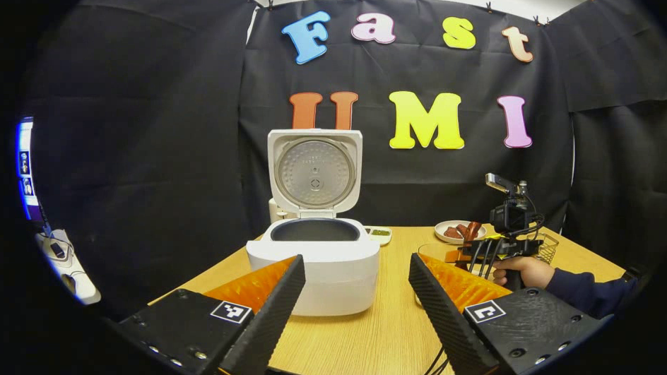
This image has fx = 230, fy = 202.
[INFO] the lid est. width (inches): 8.7
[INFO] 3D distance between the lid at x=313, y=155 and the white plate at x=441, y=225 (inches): 22.1
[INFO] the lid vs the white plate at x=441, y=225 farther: white plate
